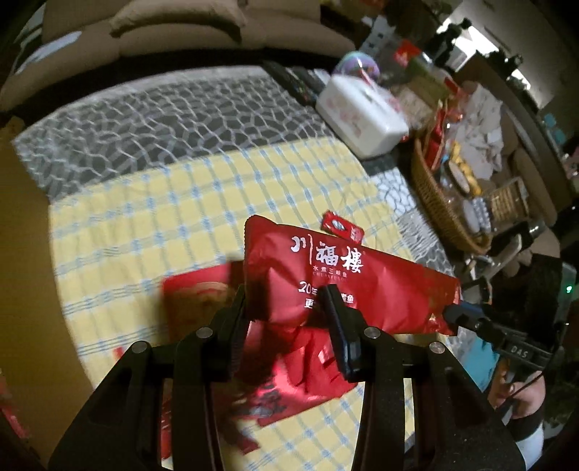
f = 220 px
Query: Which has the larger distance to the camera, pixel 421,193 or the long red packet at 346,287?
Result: Pixel 421,193 sits farther back.
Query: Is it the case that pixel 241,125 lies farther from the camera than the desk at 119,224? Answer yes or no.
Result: Yes
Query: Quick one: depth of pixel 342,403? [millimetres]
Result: 213 millimetres.
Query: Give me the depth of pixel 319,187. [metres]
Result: 0.332 metres.
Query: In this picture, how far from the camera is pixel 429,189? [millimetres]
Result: Maybe 383 millimetres.
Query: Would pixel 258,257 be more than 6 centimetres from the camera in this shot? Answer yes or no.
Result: Yes
